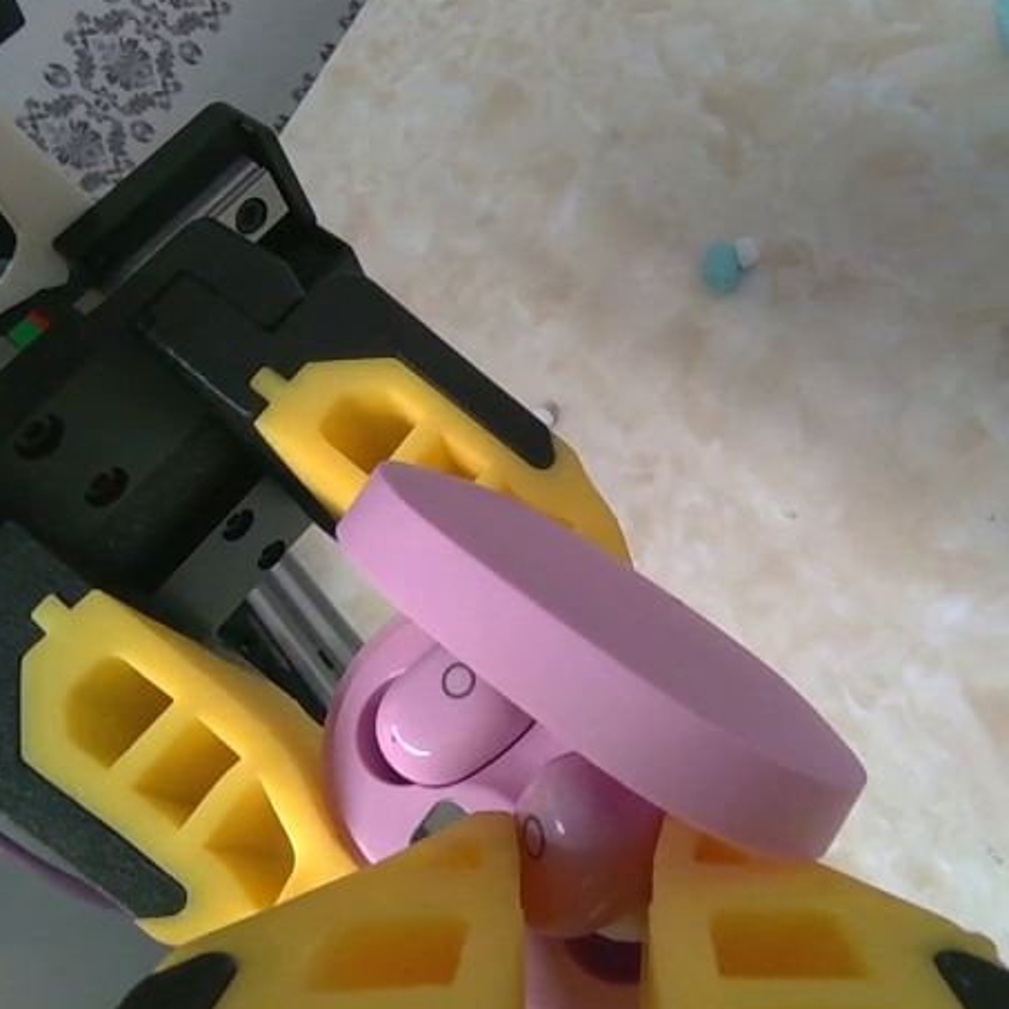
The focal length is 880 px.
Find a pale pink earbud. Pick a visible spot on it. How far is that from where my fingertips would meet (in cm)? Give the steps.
Where the fingertips would meet: at (588, 857), depth ~ 9.3 cm
Pale pink earbud: at (590, 830), depth ~ 8.2 cm
Forward = object depth - fingertip depth = 8.2 - 9.3 = -1.1 cm
Right of the fingertips ~ 0.0 cm
Down from the fingertips ~ -0.7 cm
Total distance = sqrt(forward**2 + right**2 + down**2) = sqrt((-1.1)**2 + 0.0**2 + (-0.7)**2) = 1.3 cm
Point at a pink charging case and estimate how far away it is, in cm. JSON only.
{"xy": [623, 678], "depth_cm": 7.1}
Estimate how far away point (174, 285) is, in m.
0.114
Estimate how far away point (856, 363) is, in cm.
34.2
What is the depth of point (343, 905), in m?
0.071
